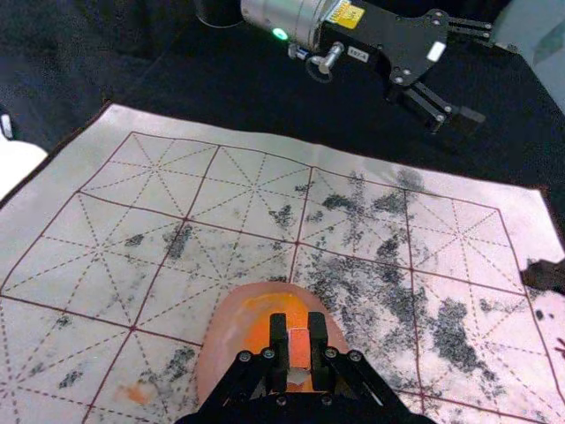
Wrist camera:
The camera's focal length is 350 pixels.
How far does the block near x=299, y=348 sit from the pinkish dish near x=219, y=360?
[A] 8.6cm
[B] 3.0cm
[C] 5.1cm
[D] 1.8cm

A

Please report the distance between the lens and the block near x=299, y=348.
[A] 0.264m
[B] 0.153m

B

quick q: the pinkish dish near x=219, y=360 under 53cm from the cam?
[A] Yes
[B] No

A

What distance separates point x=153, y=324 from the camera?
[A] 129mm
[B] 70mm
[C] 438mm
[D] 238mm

D

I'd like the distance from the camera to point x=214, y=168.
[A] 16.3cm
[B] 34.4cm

B

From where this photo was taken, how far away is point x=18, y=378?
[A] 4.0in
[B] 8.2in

B

